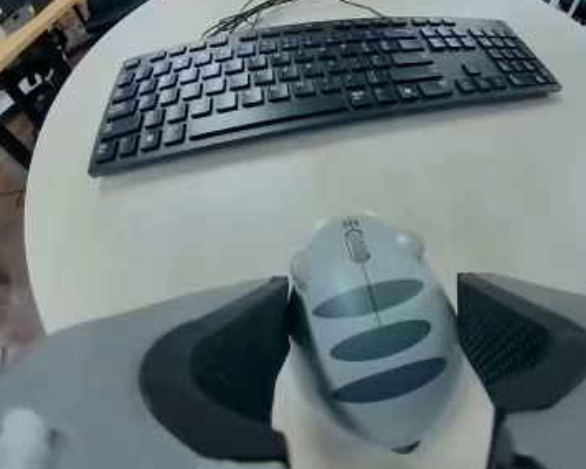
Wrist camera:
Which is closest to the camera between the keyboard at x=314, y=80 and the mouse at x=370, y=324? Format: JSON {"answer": "mouse"}
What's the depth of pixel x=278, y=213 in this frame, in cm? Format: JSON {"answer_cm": 14.9}
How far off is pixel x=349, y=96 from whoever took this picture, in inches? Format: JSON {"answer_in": 5.9}
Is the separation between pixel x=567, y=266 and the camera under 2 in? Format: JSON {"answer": false}
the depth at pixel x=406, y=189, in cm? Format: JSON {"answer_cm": 13.9}
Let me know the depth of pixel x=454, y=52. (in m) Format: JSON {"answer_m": 0.150}
